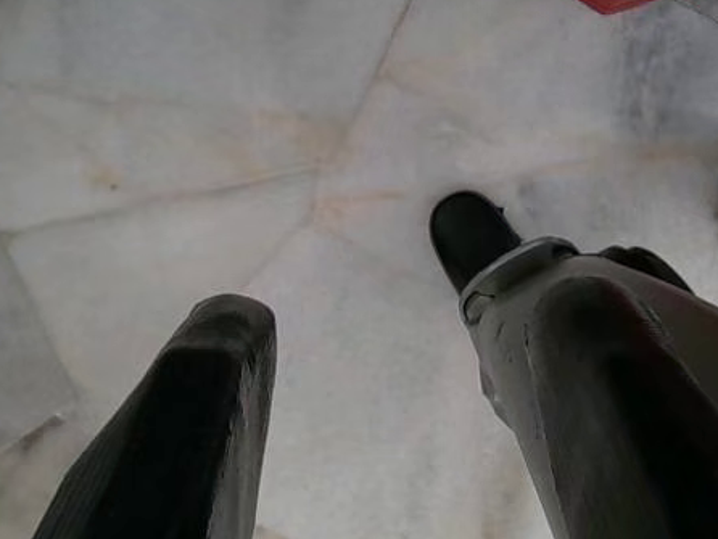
Question: How far does the point at column 395, row 477 lie from the point of view of this shot?
Answer: 65.3 cm

Question: I'd like the distance from the camera to the point at column 7, row 218.
Answer: 65.2 cm

Question: the point at column 343, row 353 further than 100 cm from cam
Reply YES or NO.
Answer: NO

Question: The point at column 90, row 20 and the point at column 490, row 280: which one is nearer to the camera?
Answer: the point at column 490, row 280

Question: How long would a straight line from the point at column 42, row 148 to the point at column 395, row 477 be?
Answer: 47.3 cm

Question: Please tell me the depth of the point at column 42, row 148 as seen from the camera.
Answer: 63.7 cm

